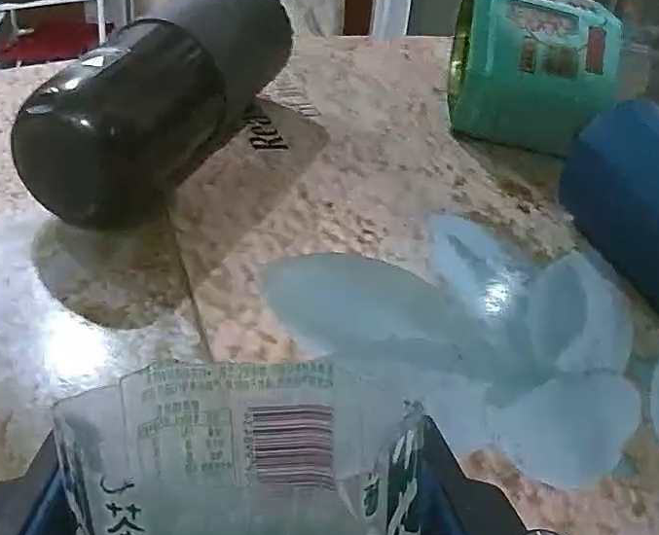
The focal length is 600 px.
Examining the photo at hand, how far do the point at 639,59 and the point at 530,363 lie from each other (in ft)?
7.446

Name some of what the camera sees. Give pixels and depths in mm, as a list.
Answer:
- black cup [150,105]: 234 mm
- table [365,212]: 286 mm
- teal carton [535,77]: 307 mm

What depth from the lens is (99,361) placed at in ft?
0.642

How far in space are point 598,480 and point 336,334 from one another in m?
0.110

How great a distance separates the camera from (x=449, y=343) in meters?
0.224

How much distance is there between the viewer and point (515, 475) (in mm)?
181

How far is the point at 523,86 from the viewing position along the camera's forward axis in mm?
309

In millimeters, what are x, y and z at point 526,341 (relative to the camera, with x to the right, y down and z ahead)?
(79, 29, 230)

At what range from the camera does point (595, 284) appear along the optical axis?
0.264m

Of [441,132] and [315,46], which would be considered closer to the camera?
[441,132]

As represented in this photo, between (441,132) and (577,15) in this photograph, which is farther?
(441,132)

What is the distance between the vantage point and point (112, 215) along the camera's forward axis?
23.8 cm

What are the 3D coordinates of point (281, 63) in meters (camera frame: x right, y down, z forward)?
(-0.026, -0.121, 0.340)

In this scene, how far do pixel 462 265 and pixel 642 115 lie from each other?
0.116 meters

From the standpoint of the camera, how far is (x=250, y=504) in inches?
2.78

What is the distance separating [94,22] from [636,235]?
1.575 meters

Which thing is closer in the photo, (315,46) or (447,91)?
(447,91)

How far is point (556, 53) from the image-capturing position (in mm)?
303
